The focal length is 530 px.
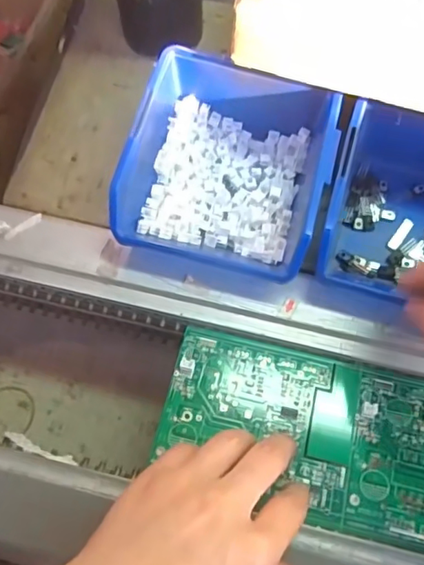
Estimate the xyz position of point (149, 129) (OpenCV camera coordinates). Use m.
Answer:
(-0.039, -0.096, 0.337)

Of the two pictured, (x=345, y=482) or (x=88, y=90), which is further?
(x=88, y=90)

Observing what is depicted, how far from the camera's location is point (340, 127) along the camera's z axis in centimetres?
32.5

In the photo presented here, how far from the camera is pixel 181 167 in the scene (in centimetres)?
37.0

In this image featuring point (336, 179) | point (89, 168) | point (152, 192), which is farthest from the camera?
point (89, 168)

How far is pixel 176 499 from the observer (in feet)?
0.74

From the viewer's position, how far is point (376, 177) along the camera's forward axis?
378 mm

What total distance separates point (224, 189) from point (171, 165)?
0.131 feet

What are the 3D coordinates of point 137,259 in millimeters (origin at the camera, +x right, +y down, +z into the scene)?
(-47, -15, 344)

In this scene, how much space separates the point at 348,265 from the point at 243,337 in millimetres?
87

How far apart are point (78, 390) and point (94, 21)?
294mm

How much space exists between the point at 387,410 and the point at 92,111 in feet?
0.97

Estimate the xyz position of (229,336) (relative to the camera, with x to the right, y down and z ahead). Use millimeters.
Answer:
(11, 33, 332)

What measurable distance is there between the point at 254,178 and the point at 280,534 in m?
0.23

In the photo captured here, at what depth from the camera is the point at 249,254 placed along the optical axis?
1.129 ft

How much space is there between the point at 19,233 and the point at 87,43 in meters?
0.18

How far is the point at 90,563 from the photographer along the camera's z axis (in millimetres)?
207

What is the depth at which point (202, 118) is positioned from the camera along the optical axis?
0.38 m

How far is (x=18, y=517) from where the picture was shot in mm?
276

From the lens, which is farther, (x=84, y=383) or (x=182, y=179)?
(x=84, y=383)

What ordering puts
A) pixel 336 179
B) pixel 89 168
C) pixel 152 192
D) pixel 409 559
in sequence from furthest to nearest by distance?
1. pixel 89 168
2. pixel 152 192
3. pixel 336 179
4. pixel 409 559

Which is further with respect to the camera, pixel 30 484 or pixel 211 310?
pixel 211 310

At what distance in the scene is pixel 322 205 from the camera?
12.04 inches
